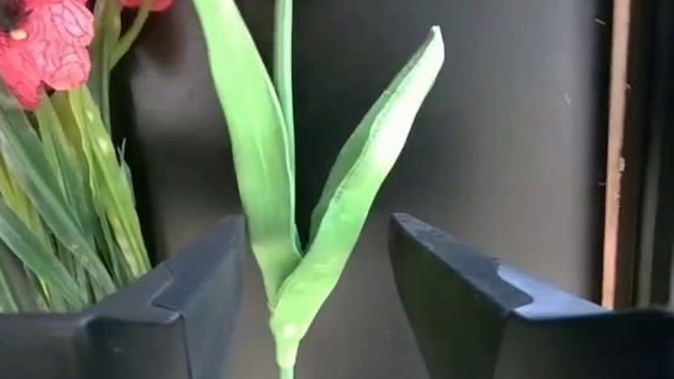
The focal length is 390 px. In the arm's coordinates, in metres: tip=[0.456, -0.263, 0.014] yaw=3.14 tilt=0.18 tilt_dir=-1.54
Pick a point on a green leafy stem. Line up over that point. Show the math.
Green leafy stem: pixel (286, 196)
Spot straight below the gripper: (326, 232)
Error right in the picture ≈ -0.011 m
Error up in the picture ≈ 0.011 m
Picture right, in the arm's axes = (cos(yaw), sin(yaw)) = (cos(3.14), sin(3.14)) = (-1.000, 0.002)
Picture up, in the arm's axes = (-sin(yaw), cos(yaw)) = (-0.002, -1.000)
Move = error right × picture right + error up × picture up = -0.011 × (-1.000, 0.002) + 0.011 × (-0.002, -1.000) = (0.011, -0.011) m
Goal = tip + move = (0.456, -0.263) + (0.011, -0.011) = (0.467, -0.274) m
Length of the move = √(0.011² + (-0.011)²) = 0.016 m
Lined up to begin with (within 0.02 m)? 0.016 < 0.02, so yes
